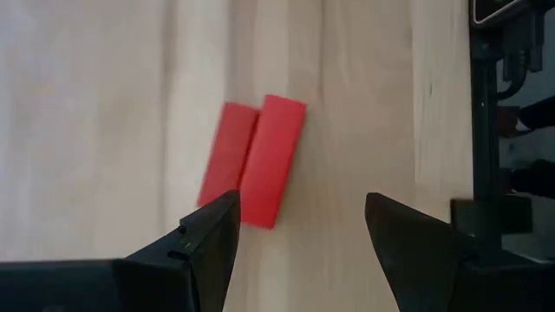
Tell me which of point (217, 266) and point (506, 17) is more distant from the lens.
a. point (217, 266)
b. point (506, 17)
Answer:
b.
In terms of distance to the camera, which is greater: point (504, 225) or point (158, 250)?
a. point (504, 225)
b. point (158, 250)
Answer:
a.
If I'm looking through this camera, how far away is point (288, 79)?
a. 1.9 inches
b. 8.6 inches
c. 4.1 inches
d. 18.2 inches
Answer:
b.
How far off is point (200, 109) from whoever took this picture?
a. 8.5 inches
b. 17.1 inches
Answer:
a.
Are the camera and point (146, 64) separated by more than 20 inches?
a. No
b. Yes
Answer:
a.
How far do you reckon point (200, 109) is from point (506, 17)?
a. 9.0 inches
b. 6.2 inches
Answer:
a.
